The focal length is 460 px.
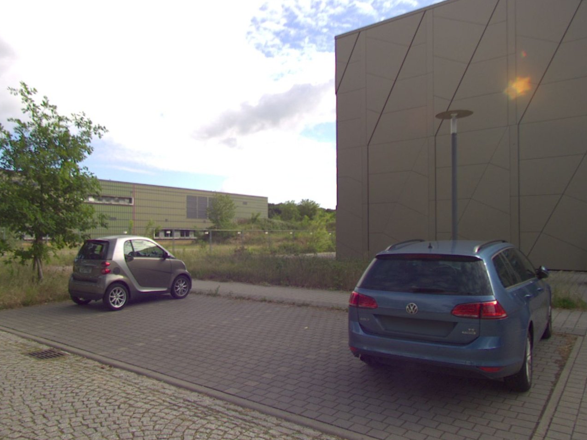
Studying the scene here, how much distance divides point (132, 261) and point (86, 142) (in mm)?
4846

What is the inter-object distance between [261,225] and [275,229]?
3.15 meters

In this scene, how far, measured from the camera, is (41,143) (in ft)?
39.3

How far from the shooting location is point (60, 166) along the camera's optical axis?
1218 cm

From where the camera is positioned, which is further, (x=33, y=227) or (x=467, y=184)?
(x=467, y=184)

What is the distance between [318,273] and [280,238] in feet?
191

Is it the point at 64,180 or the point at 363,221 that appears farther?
the point at 363,221

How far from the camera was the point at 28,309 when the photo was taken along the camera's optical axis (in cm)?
961

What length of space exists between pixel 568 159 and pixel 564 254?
3001 mm

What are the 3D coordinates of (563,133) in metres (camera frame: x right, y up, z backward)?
(8.67, 2.74, -16.36)

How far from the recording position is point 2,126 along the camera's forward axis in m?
11.2

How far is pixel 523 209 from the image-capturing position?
16899 millimetres

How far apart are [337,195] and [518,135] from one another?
7053 mm

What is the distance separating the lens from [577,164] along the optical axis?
16.1 m

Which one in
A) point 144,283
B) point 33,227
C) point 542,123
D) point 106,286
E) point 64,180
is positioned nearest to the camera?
point 106,286

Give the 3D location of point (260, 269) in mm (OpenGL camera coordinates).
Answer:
(-1049, -1494, -14103)

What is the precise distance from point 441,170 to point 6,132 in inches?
589

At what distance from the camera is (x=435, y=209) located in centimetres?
1846

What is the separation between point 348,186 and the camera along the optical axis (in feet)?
67.0

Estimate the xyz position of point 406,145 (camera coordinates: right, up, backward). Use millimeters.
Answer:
(4421, 2851, -19100)

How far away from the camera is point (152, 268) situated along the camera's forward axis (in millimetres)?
10080

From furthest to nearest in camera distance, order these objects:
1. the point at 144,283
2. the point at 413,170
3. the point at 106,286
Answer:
the point at 413,170
the point at 144,283
the point at 106,286
